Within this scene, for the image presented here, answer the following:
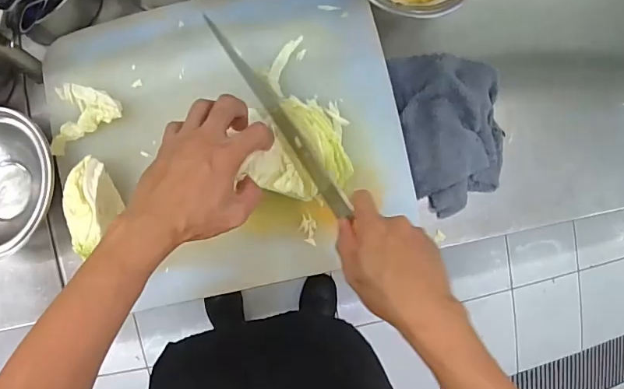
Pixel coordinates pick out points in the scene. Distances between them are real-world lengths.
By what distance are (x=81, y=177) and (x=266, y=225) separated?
205 mm

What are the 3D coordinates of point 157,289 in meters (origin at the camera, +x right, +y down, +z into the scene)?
(-0.176, 0.107, 0.518)

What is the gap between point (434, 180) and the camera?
0.561 metres

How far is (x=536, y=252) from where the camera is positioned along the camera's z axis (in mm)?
1503

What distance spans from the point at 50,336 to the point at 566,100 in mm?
683

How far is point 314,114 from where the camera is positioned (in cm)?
50.6

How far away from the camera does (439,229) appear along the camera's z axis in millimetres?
577

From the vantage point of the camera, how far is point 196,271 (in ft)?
1.700

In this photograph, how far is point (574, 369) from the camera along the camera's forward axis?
1.561 m

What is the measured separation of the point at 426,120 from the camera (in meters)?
0.558

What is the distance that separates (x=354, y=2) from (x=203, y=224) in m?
0.341

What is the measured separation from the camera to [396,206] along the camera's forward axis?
1.755 ft

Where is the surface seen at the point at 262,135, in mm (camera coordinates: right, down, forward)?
(-42, -53, 420)

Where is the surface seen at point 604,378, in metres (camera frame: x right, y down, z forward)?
(1.243, 0.674, 1.603)

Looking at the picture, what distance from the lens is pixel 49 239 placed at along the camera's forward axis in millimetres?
527

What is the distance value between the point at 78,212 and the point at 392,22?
45.5cm
